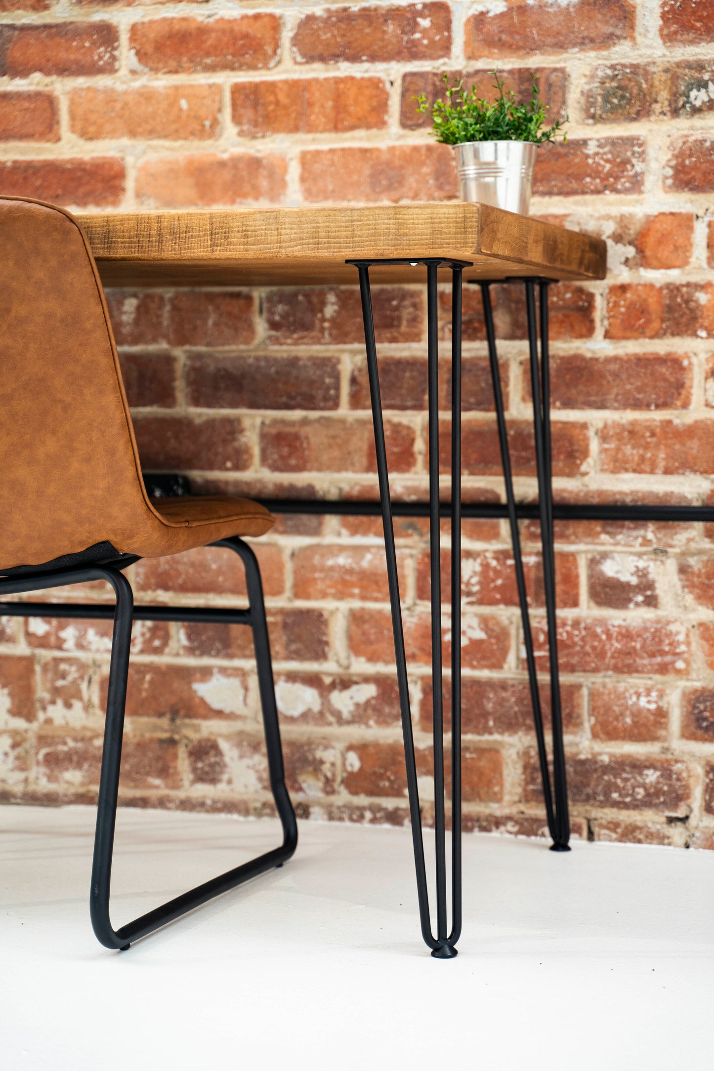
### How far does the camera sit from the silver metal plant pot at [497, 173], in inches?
Around 84.1 in

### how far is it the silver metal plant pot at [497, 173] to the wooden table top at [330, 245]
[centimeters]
Around 36.1 cm

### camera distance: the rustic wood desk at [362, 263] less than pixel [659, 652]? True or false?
True

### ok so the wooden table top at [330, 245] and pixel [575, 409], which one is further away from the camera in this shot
Pixel [575, 409]

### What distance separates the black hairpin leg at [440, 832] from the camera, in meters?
Around 1.939 m

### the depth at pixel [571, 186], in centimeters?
Around 233.8 cm

